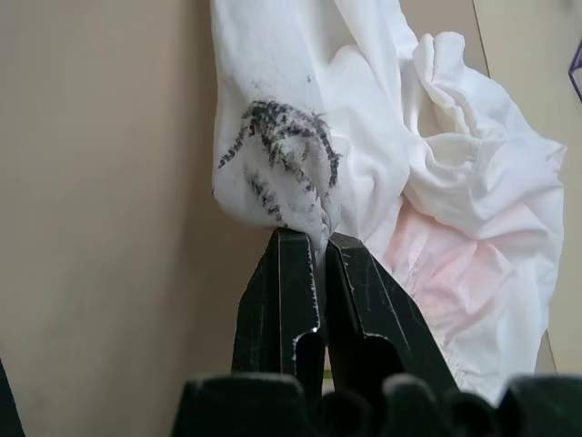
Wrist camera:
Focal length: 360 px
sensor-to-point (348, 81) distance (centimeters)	13.5
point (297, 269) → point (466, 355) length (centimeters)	14.5
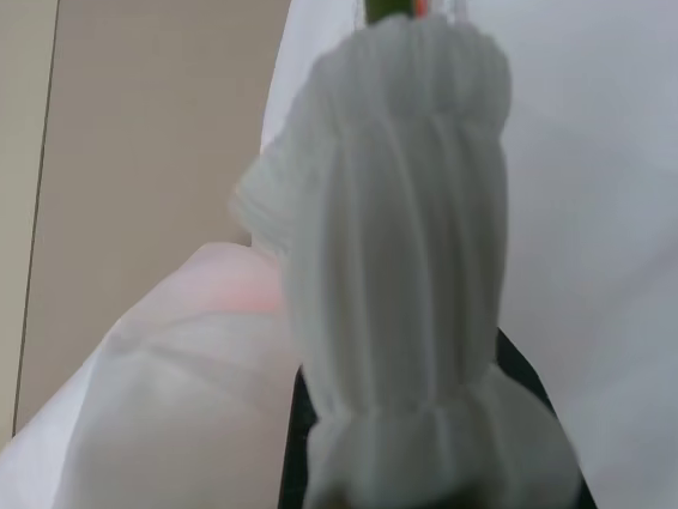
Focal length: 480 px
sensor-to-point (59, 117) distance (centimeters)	24.7
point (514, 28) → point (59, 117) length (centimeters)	22.6
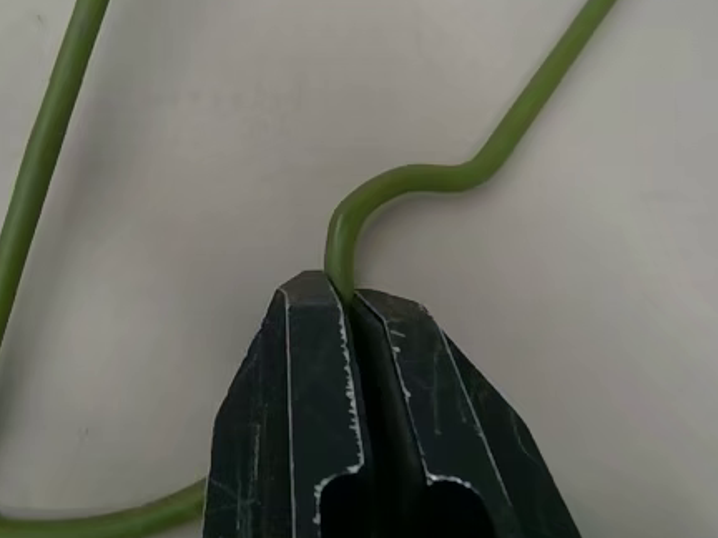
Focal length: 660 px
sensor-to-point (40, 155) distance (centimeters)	9.8
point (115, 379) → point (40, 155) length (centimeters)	3.7
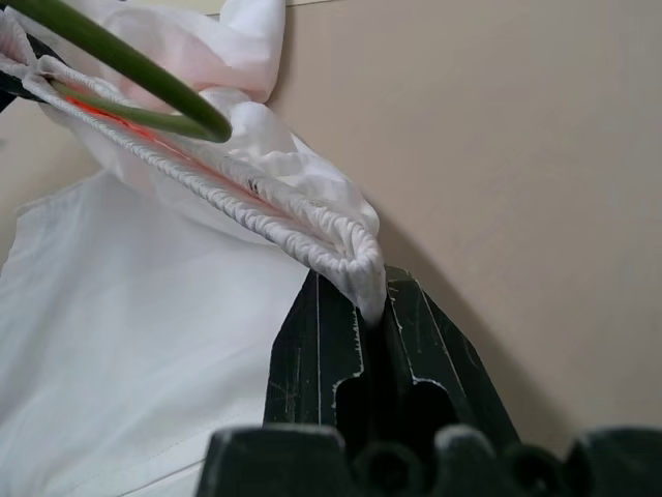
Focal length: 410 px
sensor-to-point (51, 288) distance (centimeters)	26.4
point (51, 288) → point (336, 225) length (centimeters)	26.4
